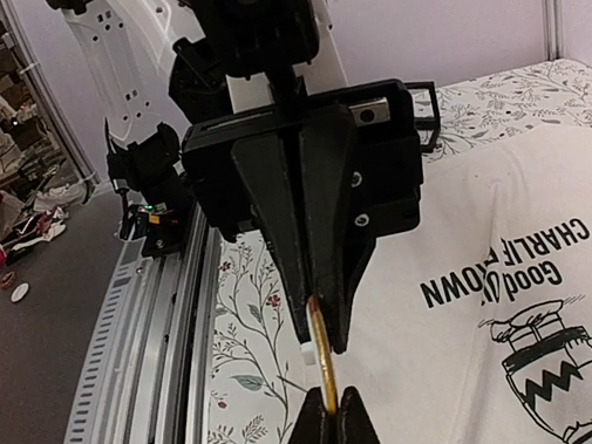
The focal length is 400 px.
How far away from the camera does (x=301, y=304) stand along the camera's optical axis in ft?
0.370

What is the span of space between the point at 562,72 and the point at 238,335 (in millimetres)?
710

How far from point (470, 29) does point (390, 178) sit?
0.668 meters

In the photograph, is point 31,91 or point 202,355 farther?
point 31,91

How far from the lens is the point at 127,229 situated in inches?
23.27

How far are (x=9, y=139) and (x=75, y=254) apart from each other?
86.8 centimetres

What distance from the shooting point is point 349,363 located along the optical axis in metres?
0.319

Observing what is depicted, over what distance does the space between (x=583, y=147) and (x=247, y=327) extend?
468 millimetres

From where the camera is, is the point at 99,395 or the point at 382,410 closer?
the point at 382,410

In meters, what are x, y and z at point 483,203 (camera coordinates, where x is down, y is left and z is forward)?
(-0.019, -0.208, 0.411)

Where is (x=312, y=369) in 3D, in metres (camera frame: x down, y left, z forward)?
(0.127, -0.013, 0.328)

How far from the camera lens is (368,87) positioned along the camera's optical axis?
0.157m

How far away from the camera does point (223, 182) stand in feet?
0.533

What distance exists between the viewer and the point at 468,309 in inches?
12.55

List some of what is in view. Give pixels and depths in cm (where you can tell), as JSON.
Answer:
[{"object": "brooch", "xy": [321, 352]}, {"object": "T-shirt", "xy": [536, 329], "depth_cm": 27.8}]

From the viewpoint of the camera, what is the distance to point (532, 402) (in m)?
0.235

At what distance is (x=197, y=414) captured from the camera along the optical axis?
323mm

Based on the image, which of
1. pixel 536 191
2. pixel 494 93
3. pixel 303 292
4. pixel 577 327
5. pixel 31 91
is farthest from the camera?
pixel 31 91
